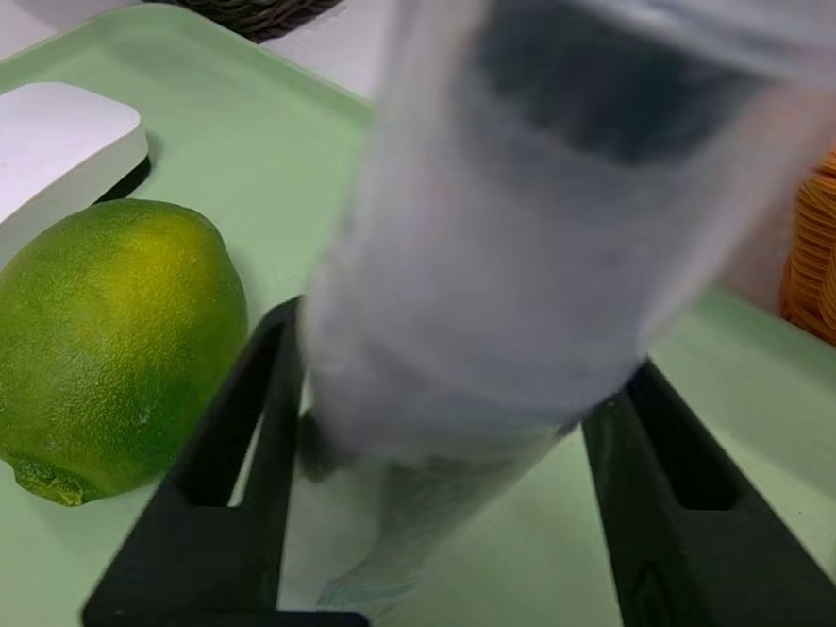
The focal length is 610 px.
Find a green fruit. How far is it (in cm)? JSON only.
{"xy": [106, 331], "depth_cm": 13.6}
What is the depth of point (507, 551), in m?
0.166
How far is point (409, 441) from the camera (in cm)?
11.0
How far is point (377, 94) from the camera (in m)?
0.293
